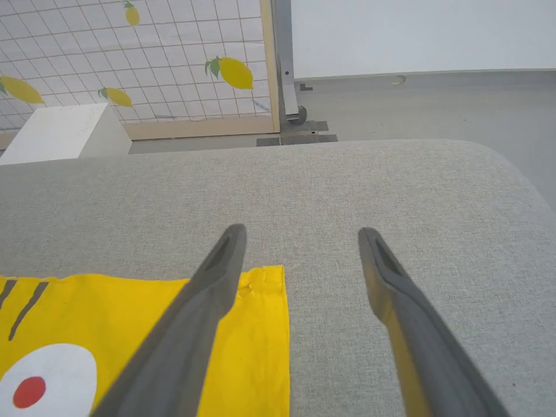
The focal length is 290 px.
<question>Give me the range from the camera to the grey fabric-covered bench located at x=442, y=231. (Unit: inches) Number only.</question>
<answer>10.8</answer>
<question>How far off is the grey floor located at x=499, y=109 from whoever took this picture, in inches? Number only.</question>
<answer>35.8</answer>
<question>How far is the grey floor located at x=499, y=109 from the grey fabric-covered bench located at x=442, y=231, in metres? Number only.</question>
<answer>0.933</answer>
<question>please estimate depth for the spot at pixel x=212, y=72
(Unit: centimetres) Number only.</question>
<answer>74.7</answer>
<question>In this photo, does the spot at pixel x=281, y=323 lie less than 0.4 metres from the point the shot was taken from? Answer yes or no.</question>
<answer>Yes</answer>
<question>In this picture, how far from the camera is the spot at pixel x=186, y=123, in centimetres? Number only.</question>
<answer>88.2</answer>
